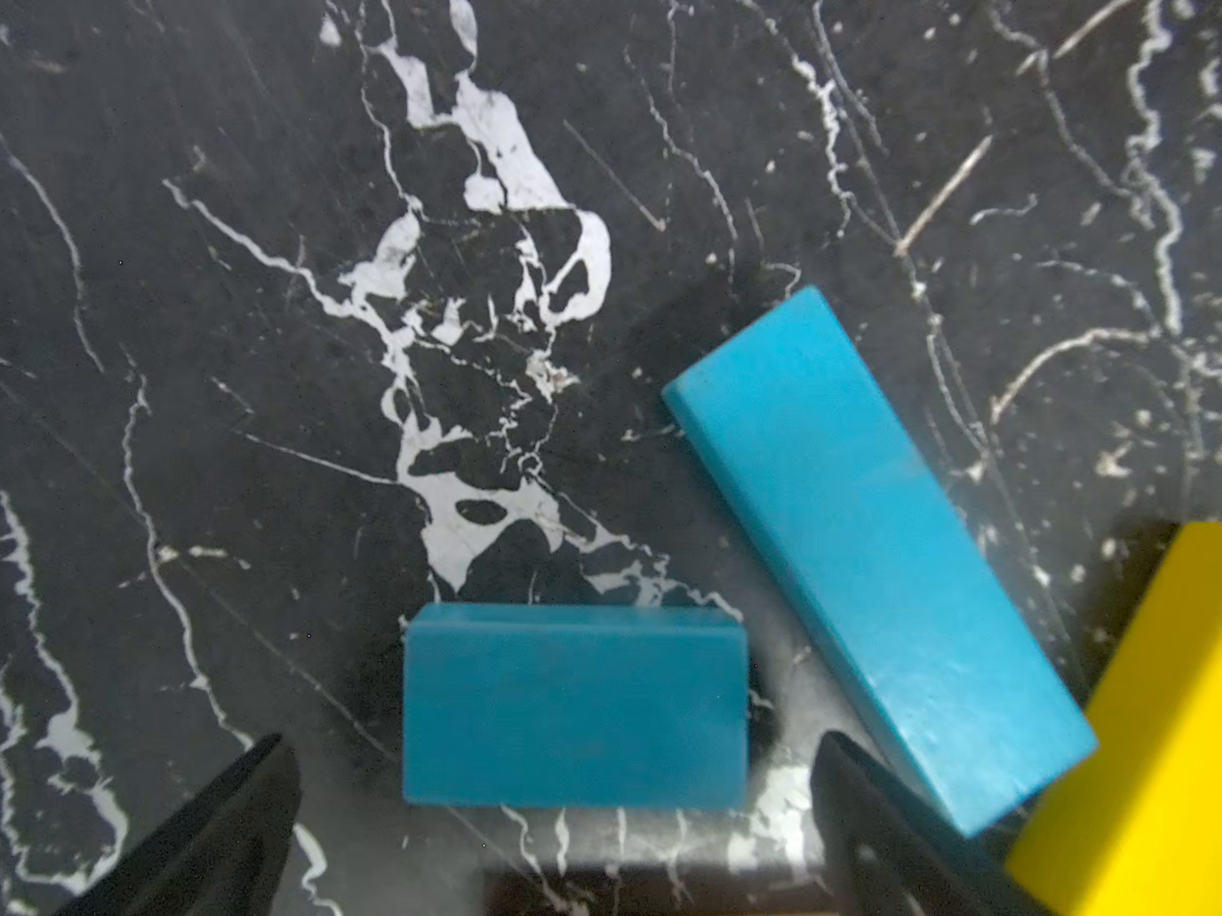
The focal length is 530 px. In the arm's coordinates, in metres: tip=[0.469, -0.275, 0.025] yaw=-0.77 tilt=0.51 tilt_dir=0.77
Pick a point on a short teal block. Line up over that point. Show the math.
Short teal block: pixel (575, 705)
Where the gripper would land: (559, 761)
Gap right in the picture: about 0.002 m
Gap up in the picture: about 0.011 m
Picture right, in the arm's axes = (cos(yaw), sin(yaw)) = (cos(-0.77), sin(-0.77)) = (0.718, -0.696)
Picture up, in the arm's axes = (-sin(yaw), cos(yaw)) = (0.696, 0.718)
Move = gap right * picture right + gap up * picture up = 0.002 * (0.718, -0.696) + 0.011 * (0.696, 0.718) = (0.009, 0.007) m
Target = tip + move = (0.469, -0.275) + (0.009, 0.007) = (0.478, -0.268) m
Length of the move = sqrt(0.009^2 + 0.007^2) = 0.011 m
Lined up to begin with (within 0.02 m)? 0.011 < 0.02, so yes
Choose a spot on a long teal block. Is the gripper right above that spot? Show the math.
Long teal block: pixel (876, 551)
Where the gripper would land: (559, 761)
Gap right in the picture: about 0.054 m
Gap up in the picture: about 0.035 m
Picture right, in the arm's axes = (cos(yaw), sin(yaw)) = (cos(-0.77), sin(-0.77)) = (0.718, -0.696)
Picture up, in the arm's axes = (-sin(yaw), cos(yaw)) = (0.696, 0.718)
Move = gap right * picture right + gap up * picture up = 0.054 * (0.718, -0.696) + 0.035 * (0.696, 0.718) = (0.063, -0.012) m
Target = tip + move = (0.469, -0.275) + (0.063, -0.012) = (0.532, -0.287) m
Length of the move = sqrt(0.063^2 + (-0.012)^2) = 0.064 m
Lined up (within 0.02 m)? 0.064 >= 0.02, so no
